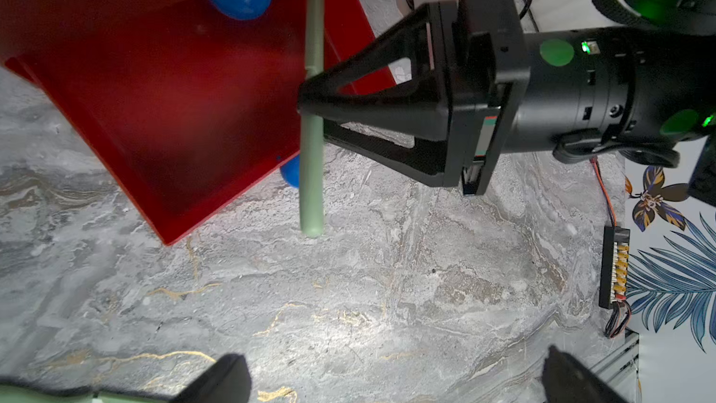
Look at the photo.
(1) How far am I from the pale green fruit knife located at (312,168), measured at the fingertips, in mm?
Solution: About 117 mm from the pale green fruit knife located at (312,168).
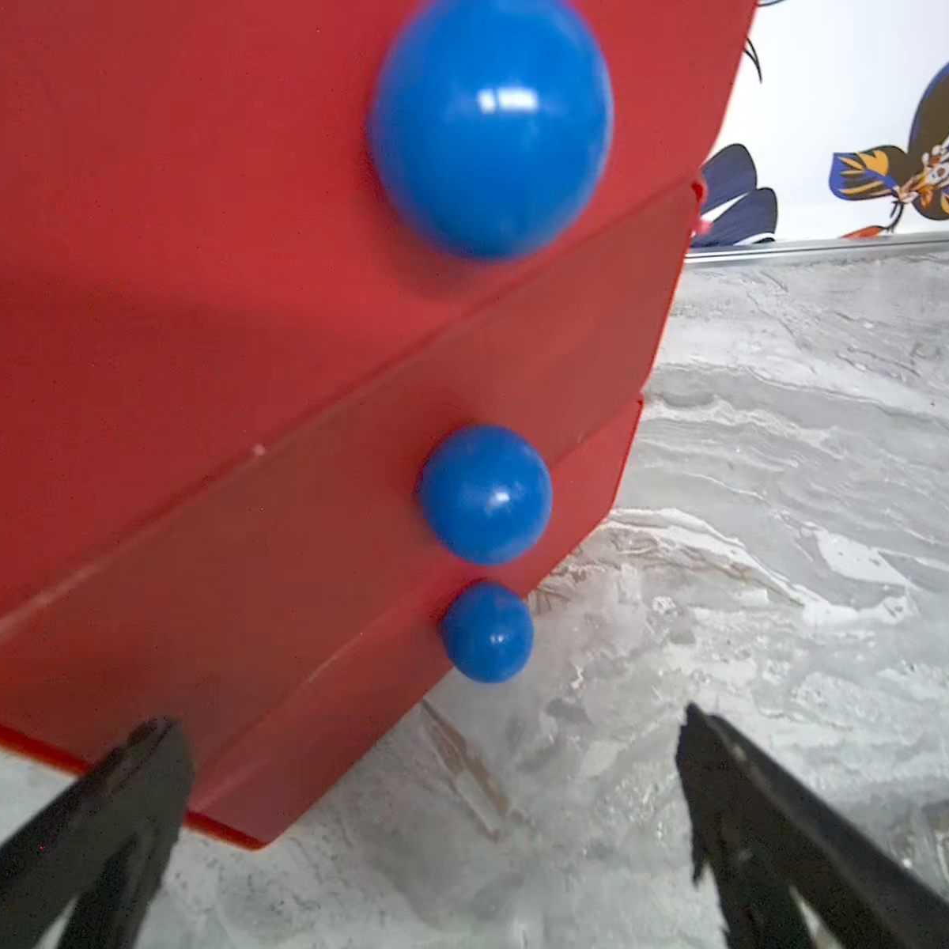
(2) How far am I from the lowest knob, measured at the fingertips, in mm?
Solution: About 73 mm from the lowest knob.
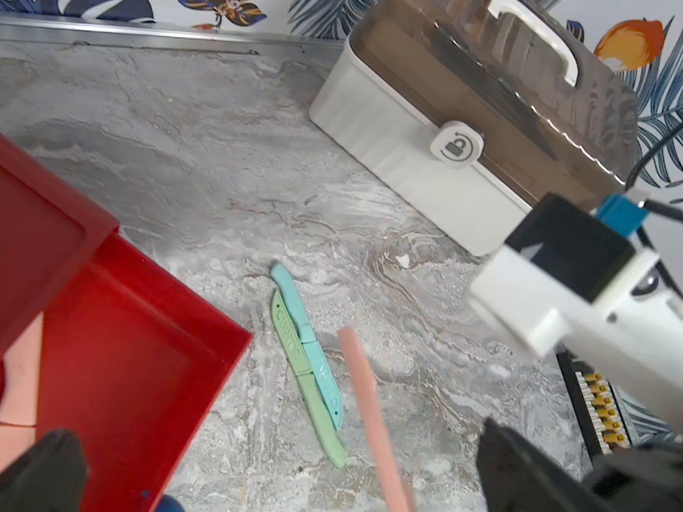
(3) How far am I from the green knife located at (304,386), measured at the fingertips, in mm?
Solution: About 364 mm from the green knife located at (304,386).
